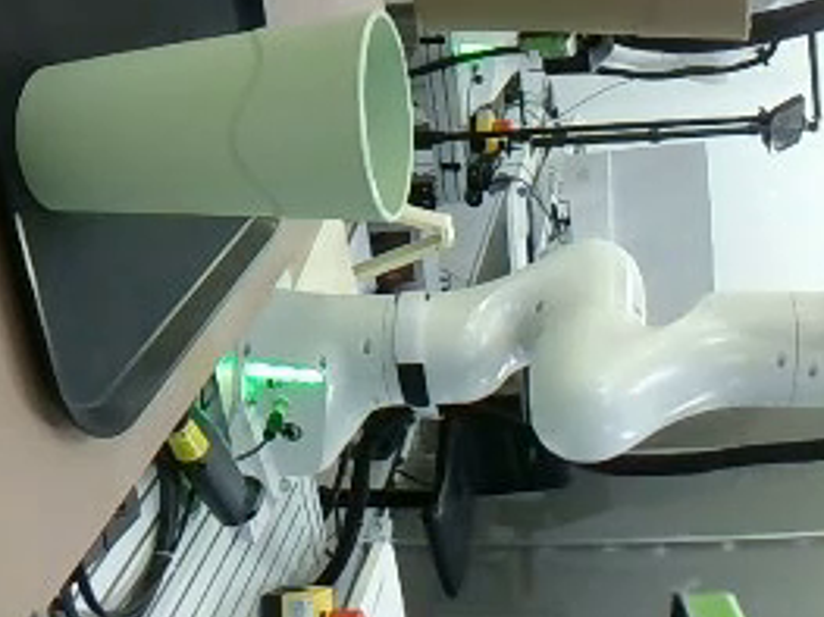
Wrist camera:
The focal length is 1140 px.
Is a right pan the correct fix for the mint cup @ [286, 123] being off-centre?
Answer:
No.
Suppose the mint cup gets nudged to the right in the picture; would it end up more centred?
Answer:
Yes.
